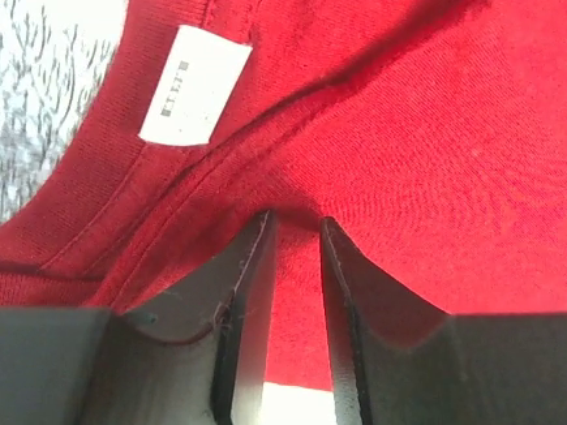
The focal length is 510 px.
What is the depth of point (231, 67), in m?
0.119
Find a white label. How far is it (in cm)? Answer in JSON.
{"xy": [205, 64], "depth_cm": 11.6}
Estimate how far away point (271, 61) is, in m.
0.123
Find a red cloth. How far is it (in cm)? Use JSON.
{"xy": [482, 81], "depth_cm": 14.1}
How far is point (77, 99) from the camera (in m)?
0.116
